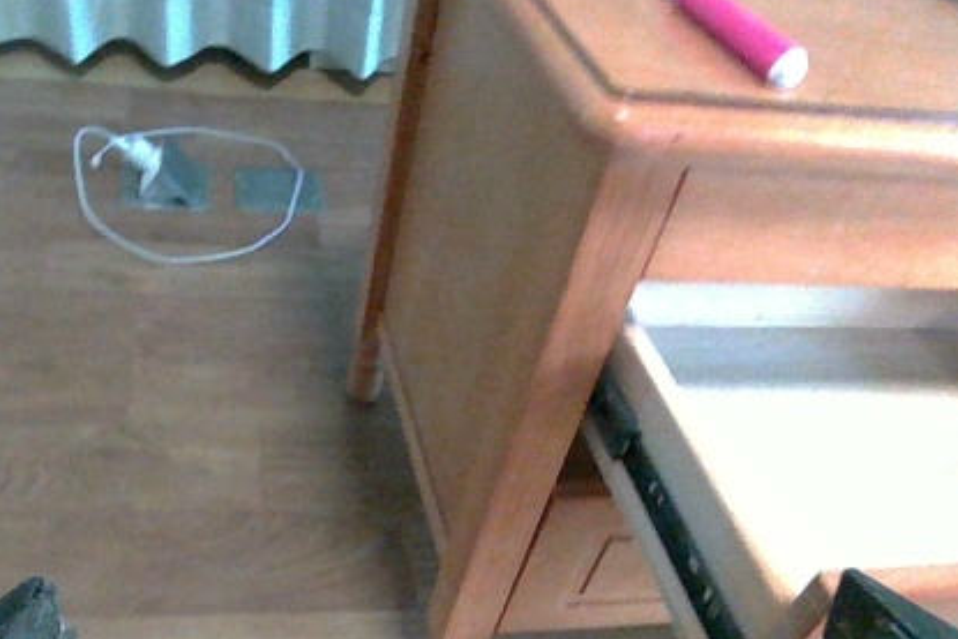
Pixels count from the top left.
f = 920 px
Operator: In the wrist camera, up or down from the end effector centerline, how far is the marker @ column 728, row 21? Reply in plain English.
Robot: The end-effector-frame vertical offset from the gripper line to the marker @ column 728, row 21 comes out to 2.1 cm up.
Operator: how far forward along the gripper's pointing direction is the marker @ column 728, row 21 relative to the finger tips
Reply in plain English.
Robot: In the pointing direction, the distance still to close between the jaws and the marker @ column 728, row 21 is 37.0 cm.
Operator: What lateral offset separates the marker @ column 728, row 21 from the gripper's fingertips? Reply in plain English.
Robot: Measured sideways from the fingers, the position of the marker @ column 728, row 21 is 16.3 cm to the right.
